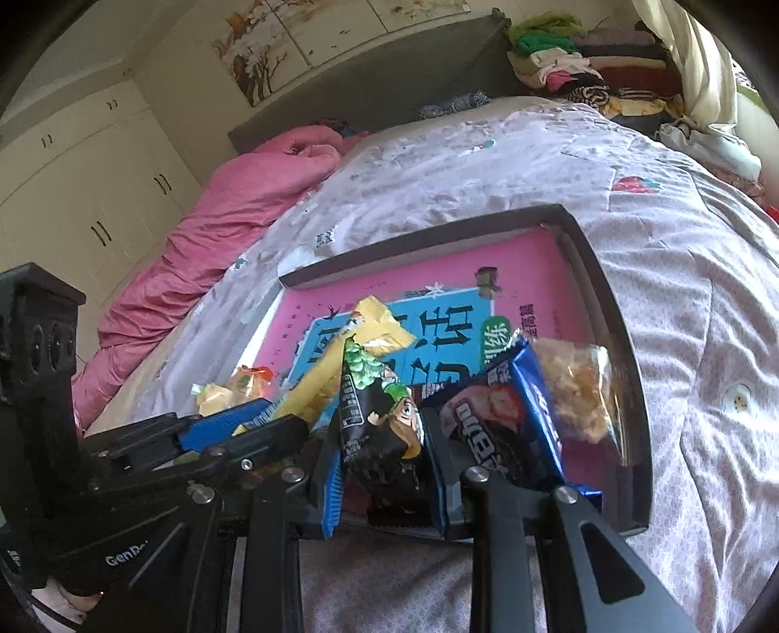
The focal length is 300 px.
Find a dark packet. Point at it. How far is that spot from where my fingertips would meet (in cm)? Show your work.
Where the fingertips would meet: pixel (388, 423), depth ≈ 12.9 cm
Dark packet: pixel (382, 431), depth ≈ 9.5 cm
Ahead = object depth - fingertip depth = 9.5 - 12.9 = -3.4 cm
Right of the fingertips ≈ -0.2 cm
Down from the fingertips ≈ -0.7 cm
Straight-line distance = sqrt(ahead^2 + right^2 + down^2) = sqrt((-3.4)^2 + (-0.2)^2 + (-0.7)^2) = 3.5 cm
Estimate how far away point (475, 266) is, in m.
0.23
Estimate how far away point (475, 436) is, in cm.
10.1
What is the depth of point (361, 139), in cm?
155.0
